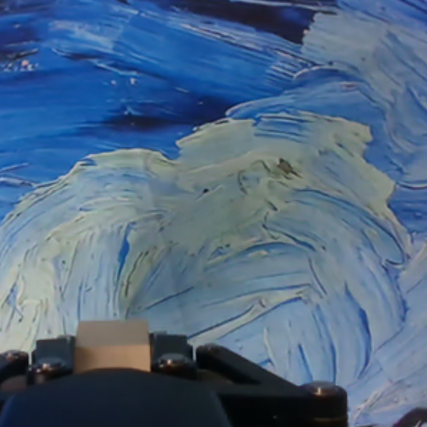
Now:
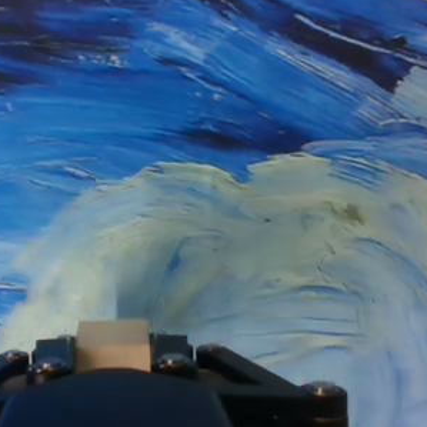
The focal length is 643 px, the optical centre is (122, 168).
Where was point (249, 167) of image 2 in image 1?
[177, 143]
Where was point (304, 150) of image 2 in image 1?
[228, 116]
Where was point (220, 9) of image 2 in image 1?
out of view
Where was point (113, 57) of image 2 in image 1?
[24, 62]
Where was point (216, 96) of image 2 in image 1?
[132, 80]
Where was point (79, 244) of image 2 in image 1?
[28, 250]
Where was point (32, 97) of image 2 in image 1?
out of view
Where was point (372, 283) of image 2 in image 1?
[319, 231]
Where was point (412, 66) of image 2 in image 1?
[314, 13]
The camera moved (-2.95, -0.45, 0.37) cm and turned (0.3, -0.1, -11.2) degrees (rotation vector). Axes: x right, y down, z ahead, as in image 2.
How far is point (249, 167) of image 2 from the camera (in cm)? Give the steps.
In image 1: (177, 143)
Lens distortion: small
Without the rotation = (177, 143) rotated by (-0.3, 0.1, 11.2) degrees = (182, 158)
Shift in x = 182 - 249 = -67 px
Pixels from centre = 182 - 122 = 60 px
Depth = (focal length · move right - pixels from centre · move ahead) / shift = (643 · (-2.95) - 60 · 0.37) / (-67) = (-1896.85 - 22.2) / (-67) = -1919.05 / (-67) = 28.6 cm
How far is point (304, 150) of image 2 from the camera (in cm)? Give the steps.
In image 1: (228, 116)
Lens distortion: small
Without the rotation = (228, 116) rotated by (-0.3, 0.1, 11.2) degrees = (237, 141)
Shift in x = 237 - 304 = -67 px
Pixels from centre = 237 - 122 = 115 px
Depth = (focal length · move right - pixels from centre · move ahead) / shift = (643 · (-2.95) - 115 · 0.37) / (-67) = (-1896.85 - 42.55) / (-67) = -1939.4 / (-67) = 28.9 cm
